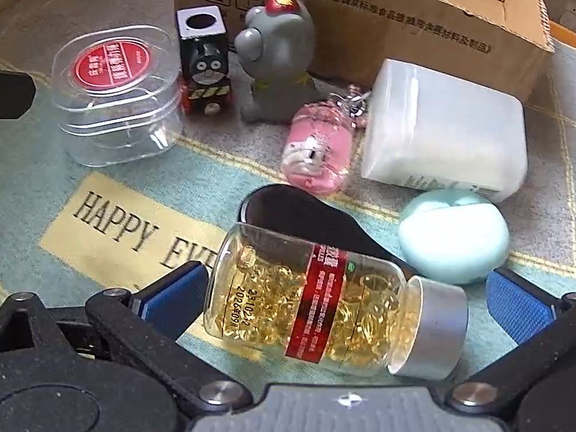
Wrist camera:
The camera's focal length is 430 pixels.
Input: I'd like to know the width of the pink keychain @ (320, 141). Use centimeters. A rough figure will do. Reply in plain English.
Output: The real-world width of the pink keychain @ (320, 141) is close to 3cm.
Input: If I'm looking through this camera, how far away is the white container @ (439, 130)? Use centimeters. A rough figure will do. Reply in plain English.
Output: The distance between the lens and the white container @ (439, 130) is 21cm.
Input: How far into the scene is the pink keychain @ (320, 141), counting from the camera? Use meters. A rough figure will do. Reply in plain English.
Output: In this image, the depth of the pink keychain @ (320, 141) is roughly 0.21m.
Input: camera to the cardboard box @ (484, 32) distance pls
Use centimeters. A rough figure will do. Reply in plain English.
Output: Looking through the camera, the cardboard box @ (484, 32) is about 23cm away.
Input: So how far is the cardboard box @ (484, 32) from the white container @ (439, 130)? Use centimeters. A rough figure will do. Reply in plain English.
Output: The actual distance between the cardboard box @ (484, 32) and the white container @ (439, 130) is close to 7cm.
